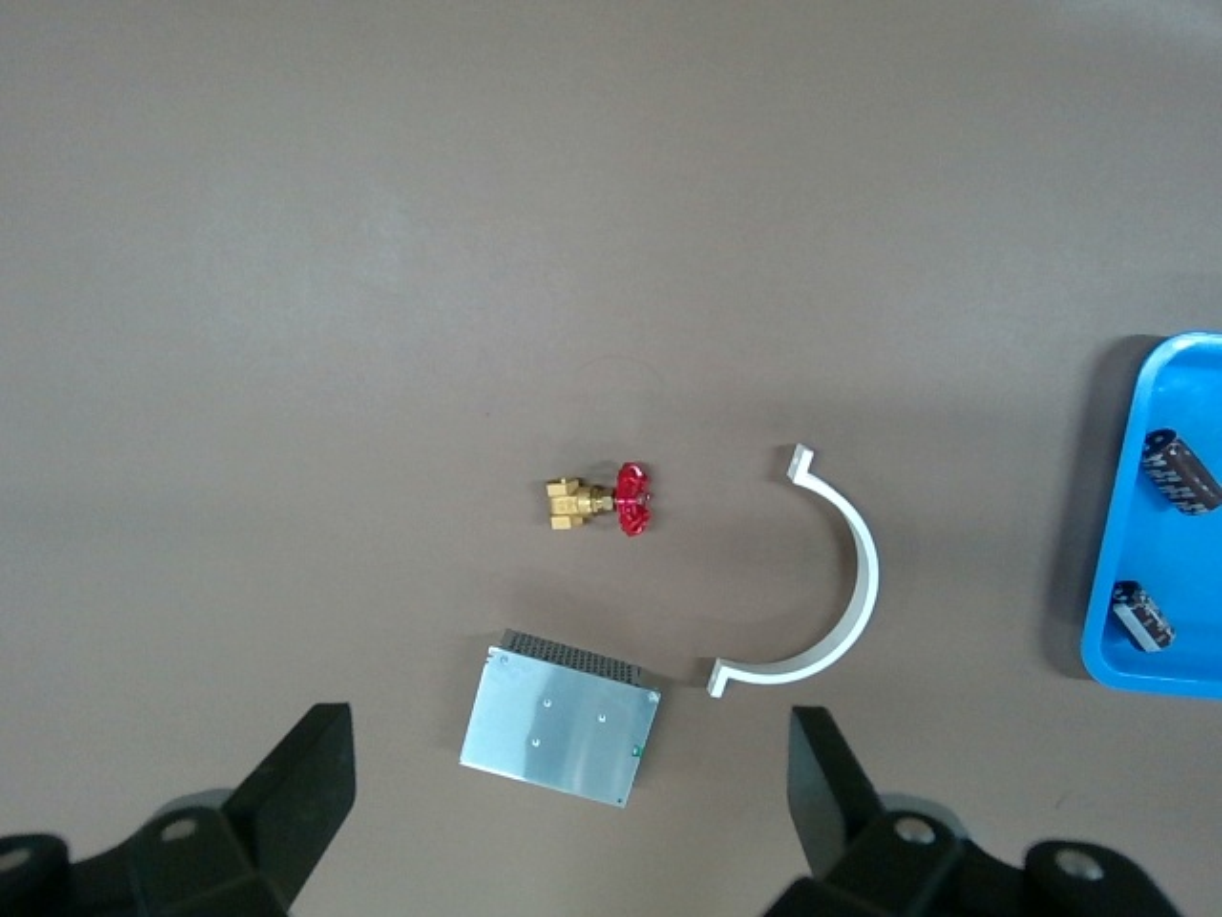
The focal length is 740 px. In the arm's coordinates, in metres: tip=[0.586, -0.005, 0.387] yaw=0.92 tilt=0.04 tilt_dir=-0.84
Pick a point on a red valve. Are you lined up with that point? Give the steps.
Red valve: at (634, 495)
Where the gripper would land: (607, 483)
Gap right in the image ≈ 0.020 m
Gap up in the image ≈ -0.003 m
Image right, in the arm's axes = (cos(yaw), sin(yaw)) = (cos(0.92), sin(0.92)) = (0.606, 0.796)
Image up, in the arm's axes = (-sin(yaw), cos(yaw)) = (-0.796, 0.606)
Move = gap right · image right + gap up · image up = 0.020 · (0.606, 0.796) + (-0.003) · (-0.796, 0.606) = (0.015, 0.014) m
Goal = tip + move = (0.586, -0.005) + (0.015, 0.014) = (0.601, 0.009) m
Distance to move = √(0.015² + 0.014²) = 0.021 m
Lined up (within 0.02 m)? 0.021 ≥ 0.02, so no
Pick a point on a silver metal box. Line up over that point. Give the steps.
Silver metal box: at (562, 717)
Where the gripper would land: (607, 483)
Gap right in the image ≈ -0.036 m
Gap up in the image ≈ -0.168 m
Image right, in the arm's axes = (cos(yaw), sin(yaw)) = (cos(0.92), sin(0.92)) = (0.606, 0.796)
Image up, in the arm's axes = (-sin(yaw), cos(yaw)) = (-0.796, 0.606)
Move = gap right · image right + gap up · image up = -0.036 · (0.606, 0.796) + (-0.168) · (-0.796, 0.606) = (0.112, -0.130) m
Goal = tip + move = (0.586, -0.005) + (0.112, -0.130) = (0.698, -0.135) m
Distance to move = √(0.112² + (-0.130)²) = 0.172 m
Lined up already (within 0.02 m)? 0.172 ≥ 0.02, so no
